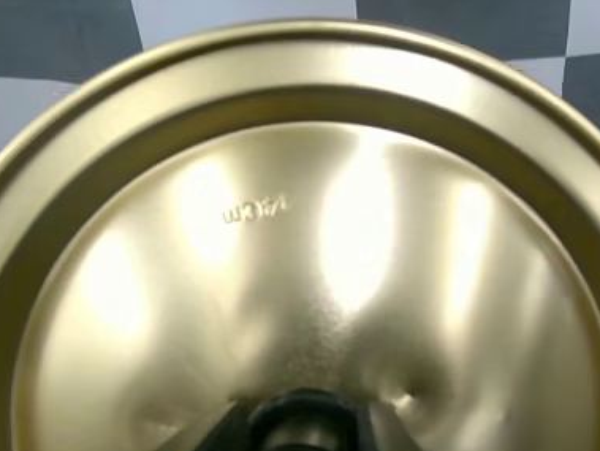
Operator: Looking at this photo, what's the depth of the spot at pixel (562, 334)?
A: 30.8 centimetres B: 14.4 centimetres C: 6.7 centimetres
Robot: B: 14.4 centimetres
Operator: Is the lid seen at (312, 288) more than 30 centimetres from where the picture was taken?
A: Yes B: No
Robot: B: No
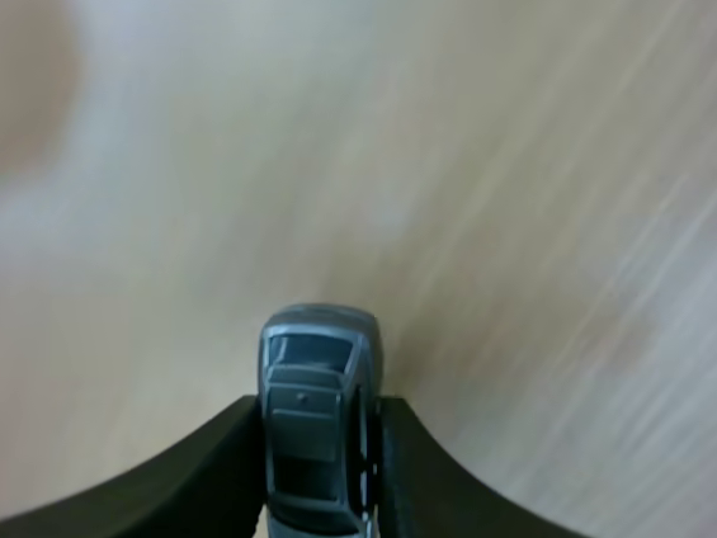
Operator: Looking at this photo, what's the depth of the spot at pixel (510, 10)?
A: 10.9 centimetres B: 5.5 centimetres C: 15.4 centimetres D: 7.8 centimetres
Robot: A: 10.9 centimetres
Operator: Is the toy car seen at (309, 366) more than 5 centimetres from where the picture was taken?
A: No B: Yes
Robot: B: Yes
